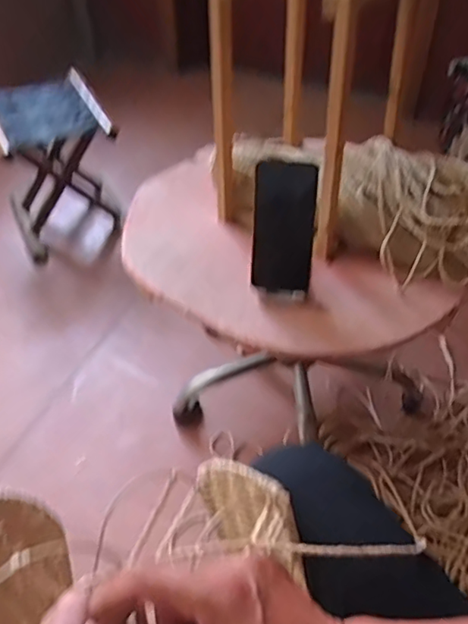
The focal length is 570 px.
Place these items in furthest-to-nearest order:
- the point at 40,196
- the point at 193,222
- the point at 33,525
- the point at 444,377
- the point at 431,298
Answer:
the point at 40,196
the point at 444,377
the point at 193,222
the point at 431,298
the point at 33,525

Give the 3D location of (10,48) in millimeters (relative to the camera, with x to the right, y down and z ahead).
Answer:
(-719, -848, 2013)

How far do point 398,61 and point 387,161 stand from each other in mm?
123

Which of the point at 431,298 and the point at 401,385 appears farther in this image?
the point at 401,385

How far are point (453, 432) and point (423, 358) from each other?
7.36 inches

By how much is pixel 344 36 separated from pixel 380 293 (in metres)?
0.307

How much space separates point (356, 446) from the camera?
3.333 feet

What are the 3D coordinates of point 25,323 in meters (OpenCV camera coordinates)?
(-0.458, 0.029, 1.304)

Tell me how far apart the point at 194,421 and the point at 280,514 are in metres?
0.695

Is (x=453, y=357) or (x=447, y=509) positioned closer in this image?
(x=447, y=509)

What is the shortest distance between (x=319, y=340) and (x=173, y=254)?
245 millimetres

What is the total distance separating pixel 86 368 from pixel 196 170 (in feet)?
1.561

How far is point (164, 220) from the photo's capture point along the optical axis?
911mm

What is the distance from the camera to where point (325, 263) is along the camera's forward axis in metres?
0.807

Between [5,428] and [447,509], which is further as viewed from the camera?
[5,428]

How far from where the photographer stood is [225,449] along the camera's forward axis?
105.5 centimetres

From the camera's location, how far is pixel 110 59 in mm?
2157

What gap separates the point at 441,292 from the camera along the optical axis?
75.1 centimetres

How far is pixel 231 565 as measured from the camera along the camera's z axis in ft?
1.062

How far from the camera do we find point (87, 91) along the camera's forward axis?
1.432 meters

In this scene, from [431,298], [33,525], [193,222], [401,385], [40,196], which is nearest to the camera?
[33,525]

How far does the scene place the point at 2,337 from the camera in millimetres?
1274

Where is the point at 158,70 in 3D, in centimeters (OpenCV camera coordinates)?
(-26.3, -85.7, 217.1)
